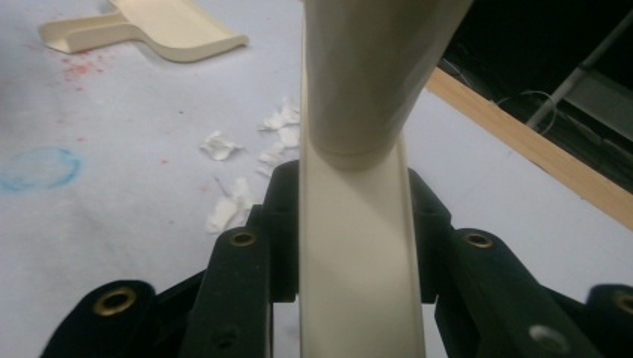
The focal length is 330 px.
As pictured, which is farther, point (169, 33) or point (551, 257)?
point (169, 33)

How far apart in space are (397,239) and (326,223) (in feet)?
0.058

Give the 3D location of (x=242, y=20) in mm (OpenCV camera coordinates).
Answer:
(-98, -215, 434)

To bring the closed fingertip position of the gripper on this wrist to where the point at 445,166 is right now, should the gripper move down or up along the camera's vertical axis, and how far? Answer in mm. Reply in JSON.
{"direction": "up", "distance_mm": 22}

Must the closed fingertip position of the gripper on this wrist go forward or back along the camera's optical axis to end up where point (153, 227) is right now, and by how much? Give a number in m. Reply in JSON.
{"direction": "forward", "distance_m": 0.116}

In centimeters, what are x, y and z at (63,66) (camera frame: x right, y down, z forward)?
(-24.8, -11.2, 31.6)

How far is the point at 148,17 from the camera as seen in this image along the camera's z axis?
1.306 feet

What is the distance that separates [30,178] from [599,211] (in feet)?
1.643

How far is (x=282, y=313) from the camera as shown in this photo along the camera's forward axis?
0.206 metres

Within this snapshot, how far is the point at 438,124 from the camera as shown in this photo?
14.31 inches

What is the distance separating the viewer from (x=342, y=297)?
0.072 meters

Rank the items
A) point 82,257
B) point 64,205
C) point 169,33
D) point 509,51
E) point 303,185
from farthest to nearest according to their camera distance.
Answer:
point 509,51 > point 169,33 > point 64,205 > point 82,257 > point 303,185

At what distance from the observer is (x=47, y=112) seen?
0.277 metres

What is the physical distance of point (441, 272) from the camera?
0.077m

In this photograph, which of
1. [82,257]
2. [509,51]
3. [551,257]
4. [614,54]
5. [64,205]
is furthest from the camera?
[509,51]

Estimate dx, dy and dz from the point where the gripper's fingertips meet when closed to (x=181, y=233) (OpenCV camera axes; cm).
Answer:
(-10.4, 3.0, 11.7)

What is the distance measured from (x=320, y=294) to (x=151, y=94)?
30.9cm

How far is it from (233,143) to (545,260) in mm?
286

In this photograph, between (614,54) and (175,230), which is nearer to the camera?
(175,230)

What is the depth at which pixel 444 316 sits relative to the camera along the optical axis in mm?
73

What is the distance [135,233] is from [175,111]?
0.131 meters

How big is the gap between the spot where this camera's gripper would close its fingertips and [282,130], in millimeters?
212

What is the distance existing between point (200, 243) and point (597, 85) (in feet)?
5.295

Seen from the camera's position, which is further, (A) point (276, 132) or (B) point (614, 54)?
(B) point (614, 54)

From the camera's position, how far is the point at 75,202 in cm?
23.0

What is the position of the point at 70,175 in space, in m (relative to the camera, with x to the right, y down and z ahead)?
(-0.185, -0.004, 0.243)

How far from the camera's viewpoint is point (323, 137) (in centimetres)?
8.4
